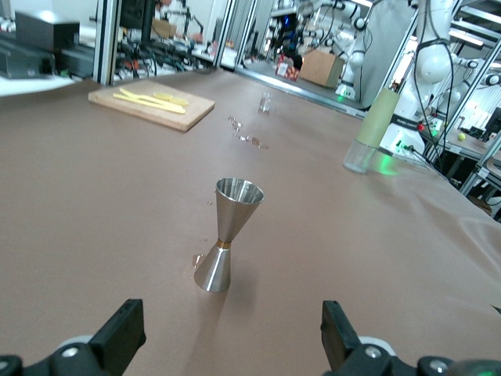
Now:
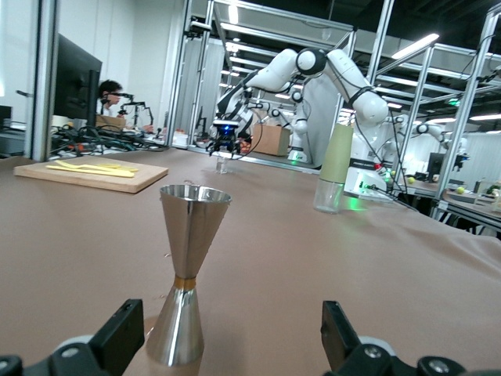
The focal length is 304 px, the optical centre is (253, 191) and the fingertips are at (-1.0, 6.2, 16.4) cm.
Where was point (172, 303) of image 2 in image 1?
[214, 255]
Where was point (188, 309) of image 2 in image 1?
[223, 260]
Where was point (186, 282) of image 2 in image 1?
[225, 244]
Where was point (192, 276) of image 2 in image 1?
[229, 241]
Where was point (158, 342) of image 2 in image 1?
[202, 275]
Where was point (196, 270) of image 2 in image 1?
[232, 238]
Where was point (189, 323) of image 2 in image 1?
[223, 269]
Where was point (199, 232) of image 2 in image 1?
[238, 219]
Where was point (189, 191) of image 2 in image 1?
[235, 184]
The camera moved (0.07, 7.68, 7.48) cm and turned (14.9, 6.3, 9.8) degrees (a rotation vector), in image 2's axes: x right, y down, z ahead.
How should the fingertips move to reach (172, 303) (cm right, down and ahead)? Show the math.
Same point in image 1: (214, 255)
Lens distortion: small
Corrected for the turn = (214, 255) rotated by (-14.9, -6.3, -9.8) degrees = (194, 356)
Parallax in y = 356 - 303 = 53 px
Pixels from centre = 356 - 191 = 165 px
Depth = (focal length * move down - pixels from centre * move ahead) / parallax = (304 * 7.68 - 165 * 7.48) / 53 = (2334.72 - 1234.2) / 53 = 1100.52 / 53 = 20.8 cm
Right of the camera = (x - centre x) * depth / focal length = (172 - 253) * 20.8 / 304 = -5.5 cm
Down from the camera = (y - centre y) * depth / focal length = (303 - 191) * 20.8 / 304 = 7.7 cm
From the fingertips = (right, down, depth) - fingertips = (-5.5, 7.7, 20.8) - (-1.0, 6.2, 16.4) = (-4.5, 1.5, 4.4) cm
Between the fingers? no
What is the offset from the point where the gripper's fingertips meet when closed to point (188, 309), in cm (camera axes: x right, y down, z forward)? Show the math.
Same point in image 1: (223, 260)
Lens distortion: small
Corrected for the turn = (223, 260) rotated by (-14.9, -6.3, -9.8) degrees = (205, 360)
Parallax in y = 360 - 309 = 51 px
Pixels from centre = 360 - 191 = 169 px
Depth = (focal length * move down - pixels from centre * move ahead) / parallax = (304 * 7.68 - 169 * 7.48) / 51 = (2334.72 - 1264.12) / 51 = 1070.6 / 51 = 21.0 cm
Right of the camera = (x - centre x) * depth / focal length = (188 - 253) * 21.0 / 304 = -4.5 cm
Down from the camera = (y - centre y) * depth / focal length = (309 - 191) * 21.0 / 304 = 8.2 cm
From the fingertips = (right, down, depth) - fingertips = (-4.5, 8.2, 21.0) - (-1.0, 6.2, 16.4) = (-3.5, 2.0, 4.6) cm
Between the fingers? no
